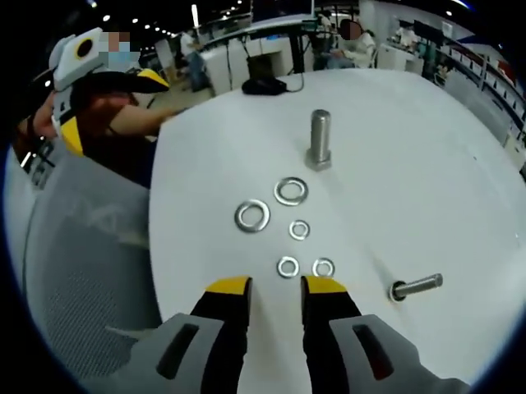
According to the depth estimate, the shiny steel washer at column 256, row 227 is 165 mm from the camera.
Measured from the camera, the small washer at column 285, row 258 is 145 mm away.
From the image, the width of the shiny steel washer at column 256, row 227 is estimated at 36 mm.
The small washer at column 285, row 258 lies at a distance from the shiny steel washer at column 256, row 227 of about 41 mm.
